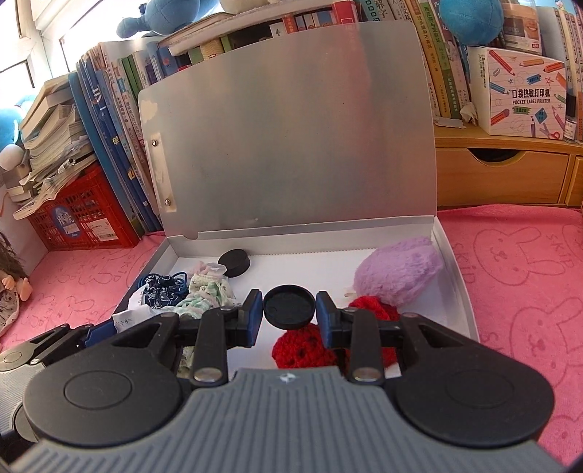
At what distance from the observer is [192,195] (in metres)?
0.295

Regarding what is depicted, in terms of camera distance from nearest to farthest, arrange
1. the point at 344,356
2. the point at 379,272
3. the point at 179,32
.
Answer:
the point at 344,356 < the point at 379,272 < the point at 179,32

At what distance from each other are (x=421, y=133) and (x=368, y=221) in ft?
0.312

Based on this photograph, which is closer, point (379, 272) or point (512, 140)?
point (379, 272)

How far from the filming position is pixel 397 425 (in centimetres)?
3.9

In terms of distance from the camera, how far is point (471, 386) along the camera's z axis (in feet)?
0.145

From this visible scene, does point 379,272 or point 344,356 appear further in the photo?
point 379,272

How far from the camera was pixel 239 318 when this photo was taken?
100 millimetres

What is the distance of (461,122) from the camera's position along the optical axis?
252 mm

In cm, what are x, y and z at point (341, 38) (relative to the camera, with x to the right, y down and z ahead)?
(4.7, -17.2, 19.4)

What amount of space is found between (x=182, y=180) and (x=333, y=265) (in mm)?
192

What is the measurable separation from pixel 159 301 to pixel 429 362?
22.4 cm

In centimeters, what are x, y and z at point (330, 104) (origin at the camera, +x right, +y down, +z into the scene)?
(3.8, -11.5, 22.4)

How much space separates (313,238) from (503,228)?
0.213 metres

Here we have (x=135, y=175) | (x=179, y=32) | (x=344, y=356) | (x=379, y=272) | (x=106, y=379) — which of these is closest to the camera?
(x=106, y=379)

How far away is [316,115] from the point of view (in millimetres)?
232

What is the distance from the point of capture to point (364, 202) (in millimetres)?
251

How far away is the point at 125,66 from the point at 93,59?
0.162ft

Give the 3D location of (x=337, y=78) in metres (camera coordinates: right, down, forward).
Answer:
(0.043, -0.137, 0.212)

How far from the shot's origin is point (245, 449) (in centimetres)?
3.5

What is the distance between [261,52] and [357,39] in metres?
0.090

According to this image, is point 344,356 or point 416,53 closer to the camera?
point 344,356

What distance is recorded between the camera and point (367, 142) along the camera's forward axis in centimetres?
22.9
